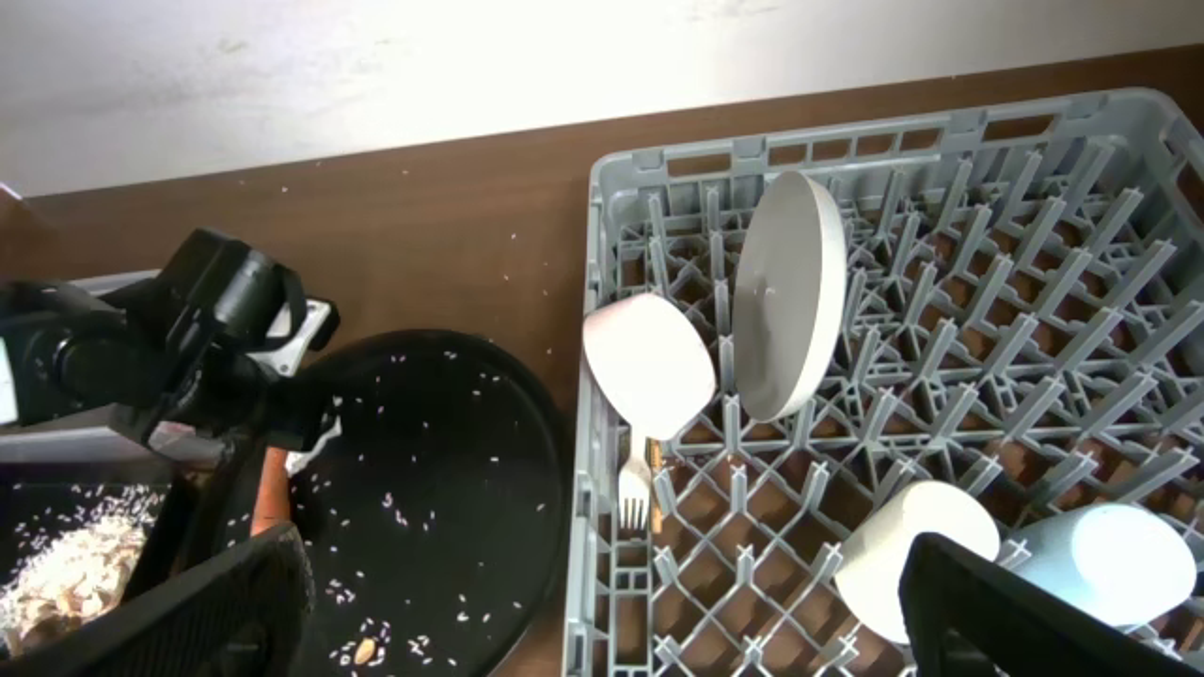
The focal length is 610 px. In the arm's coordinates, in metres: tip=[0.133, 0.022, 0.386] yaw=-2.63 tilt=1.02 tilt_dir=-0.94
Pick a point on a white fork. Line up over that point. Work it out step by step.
White fork: at (636, 472)
Where the gripper would land: below the image
Gap right in the image ≈ -0.040 m
Gap up in the image ≈ 0.158 m
Image right, in the arm's axes = (cos(yaw), sin(yaw)) = (cos(-2.63), sin(-2.63)) = (-0.872, -0.490)
Image up, in the arm's axes = (-sin(yaw), cos(yaw)) = (0.490, -0.872)
Move = gap right × image right + gap up × image up = -0.040 × (-0.872, -0.490) + 0.158 × (0.490, -0.872) = (0.112, -0.118) m
Target = tip + move = (0.133, 0.022) + (0.112, -0.118) = (0.245, -0.096) m
Distance to move = √(0.112² + (-0.118)²) = 0.163 m
Lined up before moving (within 0.02 m)? 0.163 ≥ 0.02, so no
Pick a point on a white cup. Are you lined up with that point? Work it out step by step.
White cup: at (1110, 563)
Where the gripper would land: below the image
Gap right in the image ≈ 0.231 m
Gap up in the image ≈ 0.060 m
Image right, in the arm's axes = (cos(yaw), sin(yaw)) = (cos(-2.63), sin(-2.63)) = (-0.872, -0.490)
Image up, in the arm's axes = (-sin(yaw), cos(yaw)) = (0.490, -0.872)
Move = gap right × image right + gap up × image up = 0.231 × (-0.872, -0.490) + 0.060 × (0.490, -0.872) = (-0.172, -0.166) m
Target = tip + move = (0.133, 0.022) + (-0.172, -0.166) = (-0.039, -0.144) m
Distance to move = √((-0.172)² + (-0.166)²) = 0.239 m
Lined up (within 0.02 m)? 0.239 ≥ 0.02, so no
